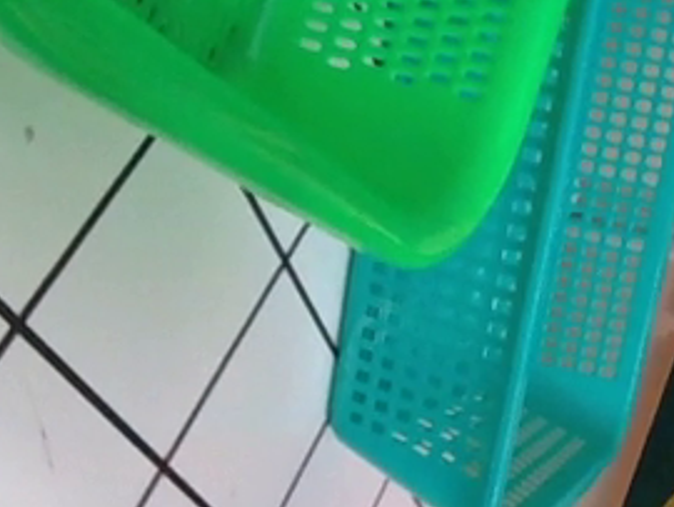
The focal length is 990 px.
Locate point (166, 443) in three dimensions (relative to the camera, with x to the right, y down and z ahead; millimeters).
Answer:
(-64, 72, 379)

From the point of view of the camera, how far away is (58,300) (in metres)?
0.32

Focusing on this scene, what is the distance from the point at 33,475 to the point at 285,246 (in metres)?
0.15

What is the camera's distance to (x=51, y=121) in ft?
0.99

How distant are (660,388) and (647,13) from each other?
0.932 ft

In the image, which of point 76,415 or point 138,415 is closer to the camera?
point 76,415

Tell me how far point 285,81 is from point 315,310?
0.417 feet

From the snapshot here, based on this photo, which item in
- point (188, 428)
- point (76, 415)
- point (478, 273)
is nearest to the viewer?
point (76, 415)

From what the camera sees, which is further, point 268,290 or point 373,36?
point 268,290

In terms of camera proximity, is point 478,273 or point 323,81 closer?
point 323,81

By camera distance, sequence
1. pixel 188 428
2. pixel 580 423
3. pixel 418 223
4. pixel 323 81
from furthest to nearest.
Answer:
1. pixel 580 423
2. pixel 188 428
3. pixel 323 81
4. pixel 418 223

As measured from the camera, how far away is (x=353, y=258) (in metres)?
0.47

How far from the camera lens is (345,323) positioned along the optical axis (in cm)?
47.4

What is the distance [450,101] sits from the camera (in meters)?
0.35

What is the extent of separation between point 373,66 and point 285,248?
9.7 centimetres

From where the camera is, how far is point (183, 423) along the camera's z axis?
386 mm

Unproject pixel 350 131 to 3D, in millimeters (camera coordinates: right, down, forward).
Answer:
(6, -41, 346)

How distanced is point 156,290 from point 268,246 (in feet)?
0.22

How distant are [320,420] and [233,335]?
100 millimetres

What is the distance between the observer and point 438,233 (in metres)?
0.31

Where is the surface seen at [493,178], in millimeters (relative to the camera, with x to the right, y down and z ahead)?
(54, -26, 341)

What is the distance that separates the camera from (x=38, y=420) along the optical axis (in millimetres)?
321

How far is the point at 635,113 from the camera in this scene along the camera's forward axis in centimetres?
60.7
